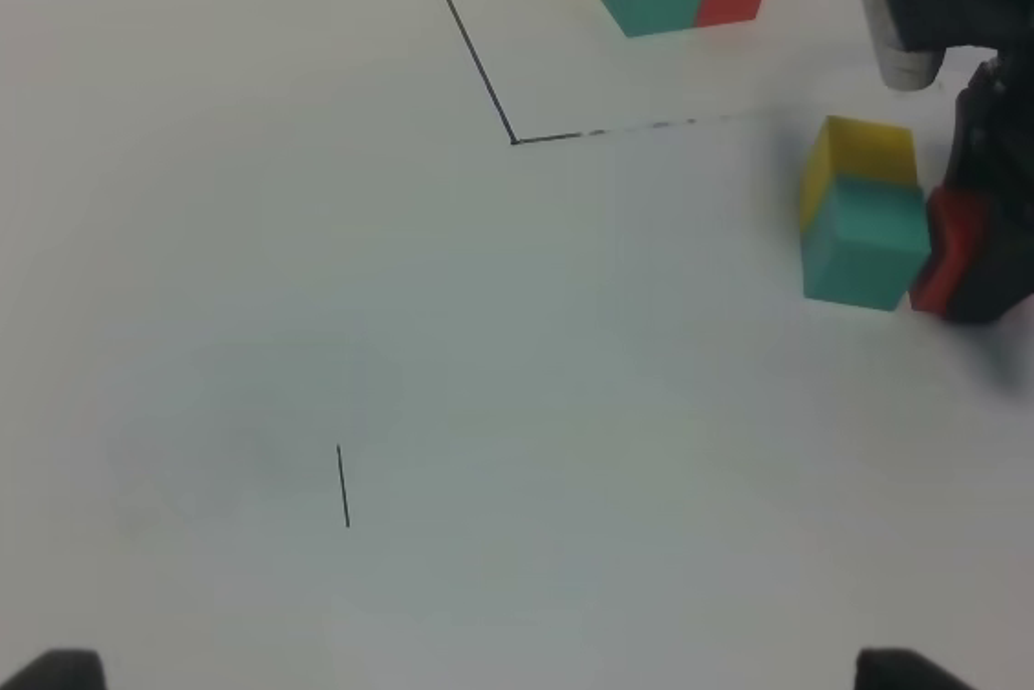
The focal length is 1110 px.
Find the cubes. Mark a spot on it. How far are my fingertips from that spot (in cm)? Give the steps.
Where the fingertips would meet: at (488, 685), depth ~ 12.4 cm
Cubes: at (864, 244), depth ~ 46.4 cm
Forward = object depth - fingertip depth = 46.4 - 12.4 = 34.0 cm
Right of the fingertips ~ 16.5 cm
Down from the fingertips ~ -10.1 cm
Distance = sqrt(forward**2 + right**2 + down**2) = sqrt(34.0**2 + 16.5**2 + (-10.1)**2) = 39.1 cm
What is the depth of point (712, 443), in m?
0.443
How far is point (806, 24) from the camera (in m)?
0.611
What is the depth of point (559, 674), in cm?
38.1
